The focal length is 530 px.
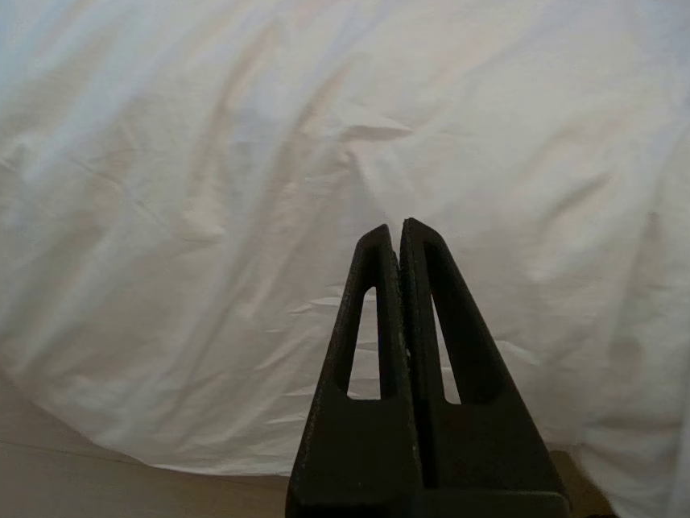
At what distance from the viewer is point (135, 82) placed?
44.8 cm

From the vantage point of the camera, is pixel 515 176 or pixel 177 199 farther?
pixel 177 199

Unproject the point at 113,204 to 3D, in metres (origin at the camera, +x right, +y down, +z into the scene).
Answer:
(-0.203, -0.048, 0.462)

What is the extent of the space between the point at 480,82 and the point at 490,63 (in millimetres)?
26

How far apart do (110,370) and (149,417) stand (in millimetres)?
64

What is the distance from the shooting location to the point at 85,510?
805mm

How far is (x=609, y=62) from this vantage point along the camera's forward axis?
1.413 ft

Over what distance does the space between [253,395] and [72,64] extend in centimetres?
33.6

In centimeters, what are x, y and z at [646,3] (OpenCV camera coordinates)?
(30.5, -25.8, 52.2)

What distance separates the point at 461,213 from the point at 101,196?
12.19 inches

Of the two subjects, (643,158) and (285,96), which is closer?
(643,158)

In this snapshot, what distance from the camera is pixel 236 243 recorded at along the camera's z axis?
44.6 centimetres

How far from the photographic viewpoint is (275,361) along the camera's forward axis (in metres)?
0.479

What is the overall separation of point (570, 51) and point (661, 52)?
82 mm

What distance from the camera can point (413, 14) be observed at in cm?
46.0

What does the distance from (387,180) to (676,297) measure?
0.764ft

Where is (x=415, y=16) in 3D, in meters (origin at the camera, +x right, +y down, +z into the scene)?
(0.062, -0.212, 0.458)

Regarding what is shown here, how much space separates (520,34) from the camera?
45.3cm

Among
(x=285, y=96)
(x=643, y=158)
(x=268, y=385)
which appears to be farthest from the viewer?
(x=268, y=385)

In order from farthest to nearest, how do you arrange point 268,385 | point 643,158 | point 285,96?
point 268,385 → point 285,96 → point 643,158

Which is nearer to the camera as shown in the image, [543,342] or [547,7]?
[543,342]

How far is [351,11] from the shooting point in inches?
18.29

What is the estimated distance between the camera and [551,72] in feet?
1.375
